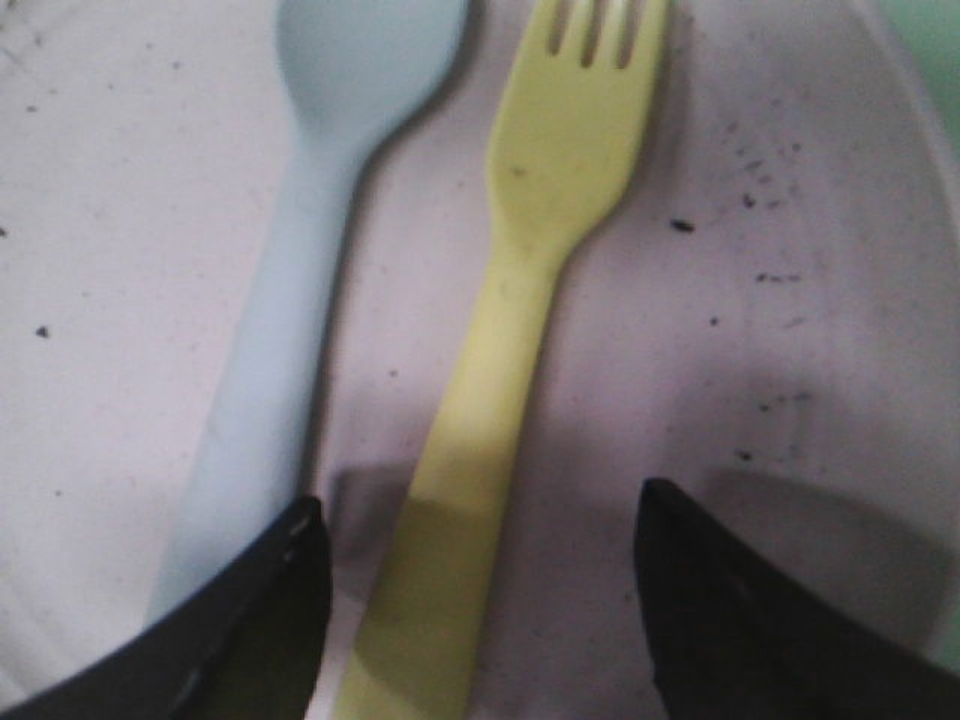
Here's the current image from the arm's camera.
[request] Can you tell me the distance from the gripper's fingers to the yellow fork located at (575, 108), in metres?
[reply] Around 0.073 metres.
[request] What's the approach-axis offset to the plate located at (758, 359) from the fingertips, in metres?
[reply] Around 0.021 metres.
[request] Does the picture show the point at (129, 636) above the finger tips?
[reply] No.
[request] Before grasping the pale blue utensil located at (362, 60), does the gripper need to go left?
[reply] Yes.
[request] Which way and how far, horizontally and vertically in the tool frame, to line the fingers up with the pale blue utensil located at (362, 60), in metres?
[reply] 0.023 metres left and 0.071 metres up.
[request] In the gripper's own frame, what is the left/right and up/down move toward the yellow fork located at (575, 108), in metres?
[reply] 0.014 metres right and 0.064 metres up.
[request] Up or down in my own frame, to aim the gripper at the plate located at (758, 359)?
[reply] Up.
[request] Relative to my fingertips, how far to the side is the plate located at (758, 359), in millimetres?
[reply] 46 millimetres right.
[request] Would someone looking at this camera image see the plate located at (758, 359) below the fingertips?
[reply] No.
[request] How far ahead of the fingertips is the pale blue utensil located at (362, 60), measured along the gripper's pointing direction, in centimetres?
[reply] Around 4.1 centimetres.
